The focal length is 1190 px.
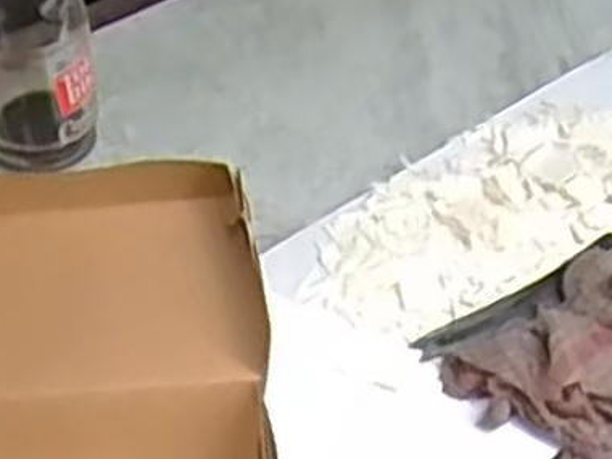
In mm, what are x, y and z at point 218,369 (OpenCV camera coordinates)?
(-36, 57, 488)

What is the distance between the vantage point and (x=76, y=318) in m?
0.495

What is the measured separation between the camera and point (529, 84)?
2.419 feet

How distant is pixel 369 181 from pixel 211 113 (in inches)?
4.29

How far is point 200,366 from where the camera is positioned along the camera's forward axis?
488 mm

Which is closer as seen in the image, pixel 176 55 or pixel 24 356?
pixel 24 356

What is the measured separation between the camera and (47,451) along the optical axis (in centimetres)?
48.9

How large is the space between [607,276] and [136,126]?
0.286 metres

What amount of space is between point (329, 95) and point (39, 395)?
0.995 ft

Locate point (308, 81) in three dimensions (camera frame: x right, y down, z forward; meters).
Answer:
(0.002, -0.090, 0.732)

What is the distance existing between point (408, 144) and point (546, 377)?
213 mm

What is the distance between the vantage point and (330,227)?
61.9 cm

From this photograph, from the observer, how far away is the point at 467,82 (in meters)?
0.738

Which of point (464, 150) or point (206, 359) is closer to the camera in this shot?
point (206, 359)

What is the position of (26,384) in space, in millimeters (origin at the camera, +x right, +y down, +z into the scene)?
(-112, 62, 486)

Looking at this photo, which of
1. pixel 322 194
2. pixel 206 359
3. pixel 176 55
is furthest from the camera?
pixel 176 55

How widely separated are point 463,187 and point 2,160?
254 millimetres

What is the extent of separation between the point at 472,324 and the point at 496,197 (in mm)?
89

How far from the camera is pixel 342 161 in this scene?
2.220 feet

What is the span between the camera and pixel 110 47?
0.743m

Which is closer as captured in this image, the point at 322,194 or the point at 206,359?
the point at 206,359

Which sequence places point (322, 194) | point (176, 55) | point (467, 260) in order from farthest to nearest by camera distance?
point (176, 55) > point (322, 194) > point (467, 260)

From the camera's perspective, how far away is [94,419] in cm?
48.9
